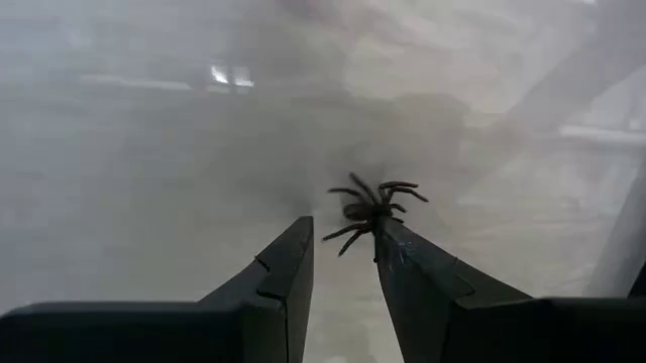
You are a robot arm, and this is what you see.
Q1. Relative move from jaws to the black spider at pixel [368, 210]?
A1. right: 6 millimetres, then up: 8 millimetres, then forward: 5 millimetres

